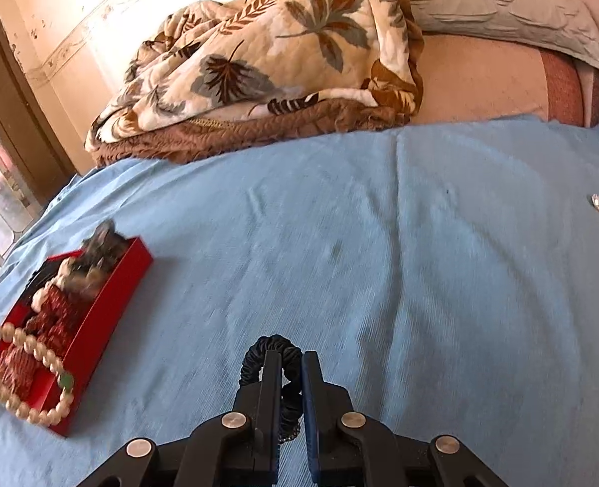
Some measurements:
pixel [393, 459] camera distance (meters): 0.058
pixel [231, 281] camera range (meters): 0.275
pixel [396, 53] depth from viewpoint (meters): 0.367
pixel [220, 300] range from camera (meters): 0.260
pixel [431, 196]/pixel [256, 140] farther from lens: pixel [256, 140]
